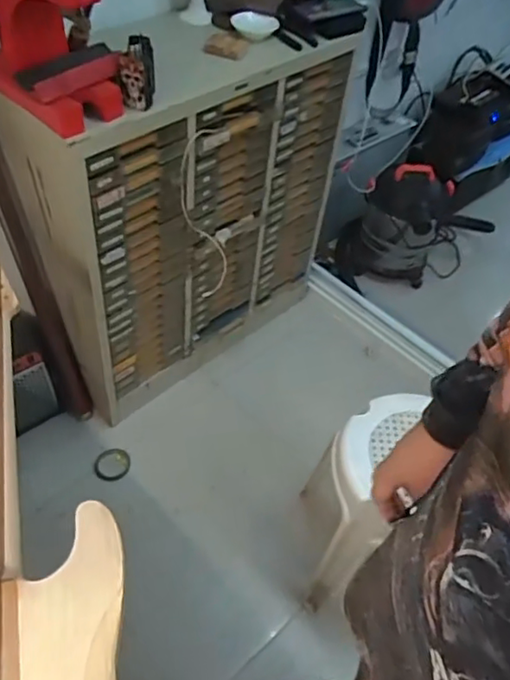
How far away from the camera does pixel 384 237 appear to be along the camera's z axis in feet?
7.273

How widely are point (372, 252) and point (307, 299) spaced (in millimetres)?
427

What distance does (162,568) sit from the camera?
1371 millimetres

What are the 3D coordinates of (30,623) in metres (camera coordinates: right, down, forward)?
(-0.221, 0.280, 0.574)

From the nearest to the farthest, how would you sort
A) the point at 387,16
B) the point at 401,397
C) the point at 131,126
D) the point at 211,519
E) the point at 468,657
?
the point at 468,657
the point at 131,126
the point at 401,397
the point at 211,519
the point at 387,16

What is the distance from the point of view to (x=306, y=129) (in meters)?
1.442

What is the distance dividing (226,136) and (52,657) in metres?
0.993

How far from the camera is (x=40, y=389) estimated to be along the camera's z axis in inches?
59.47

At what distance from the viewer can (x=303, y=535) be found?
1513 millimetres

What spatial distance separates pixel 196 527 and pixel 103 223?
2.584 ft

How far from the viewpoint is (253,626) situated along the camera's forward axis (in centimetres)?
134.3

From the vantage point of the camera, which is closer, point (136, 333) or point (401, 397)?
point (401, 397)

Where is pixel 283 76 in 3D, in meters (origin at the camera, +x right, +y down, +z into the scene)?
(0.060, -0.559, 1.261)

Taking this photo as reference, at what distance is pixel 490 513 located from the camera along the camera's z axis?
1.067 feet

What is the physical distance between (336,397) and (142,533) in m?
0.689

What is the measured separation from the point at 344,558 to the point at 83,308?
793mm

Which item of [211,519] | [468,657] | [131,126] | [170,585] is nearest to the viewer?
[468,657]

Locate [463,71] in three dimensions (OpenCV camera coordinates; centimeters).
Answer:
(85.2, -110.0, 246.9)

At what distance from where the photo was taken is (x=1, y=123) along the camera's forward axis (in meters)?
1.111

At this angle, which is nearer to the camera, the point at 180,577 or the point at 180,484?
the point at 180,577

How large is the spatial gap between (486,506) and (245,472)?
131.1 cm

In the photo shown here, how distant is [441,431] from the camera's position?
60.2 cm
